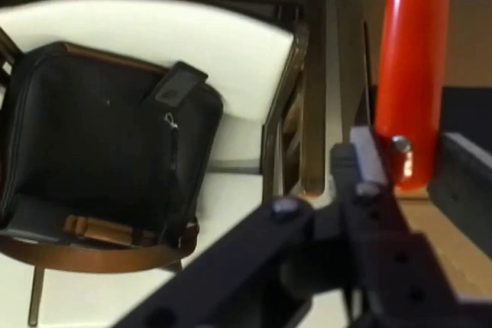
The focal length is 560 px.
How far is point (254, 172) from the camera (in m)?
1.28
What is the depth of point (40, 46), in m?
0.87
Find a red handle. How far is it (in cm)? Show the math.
Location: (415, 29)
Endpoints: (384, 27), (446, 32)
Size in the image = sqrt((446 - 384)^2 + (32 - 27)^2) = 62 px
Physical size ≈ 1.7 cm
Distance from the camera = focal length * physical size / size in the image = 560 * 1.7 / 62 = 15.4 cm
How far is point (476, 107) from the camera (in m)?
1.01
